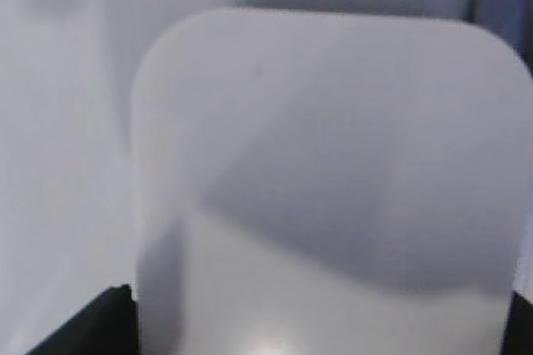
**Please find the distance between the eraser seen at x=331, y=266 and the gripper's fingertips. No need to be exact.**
3 cm

